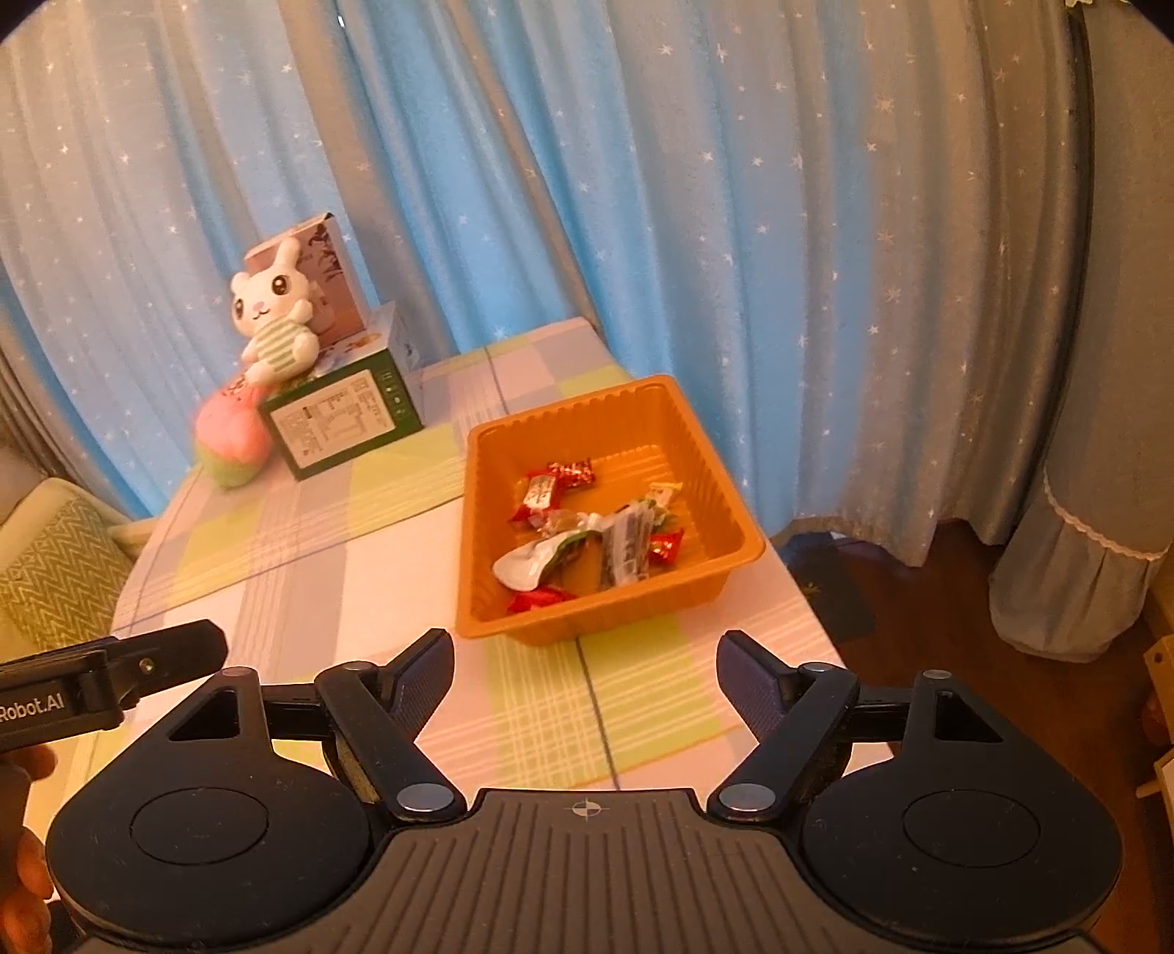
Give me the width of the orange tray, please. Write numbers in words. Twenty-two centimetres.
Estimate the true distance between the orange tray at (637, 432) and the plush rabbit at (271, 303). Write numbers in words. Fifty-one centimetres.
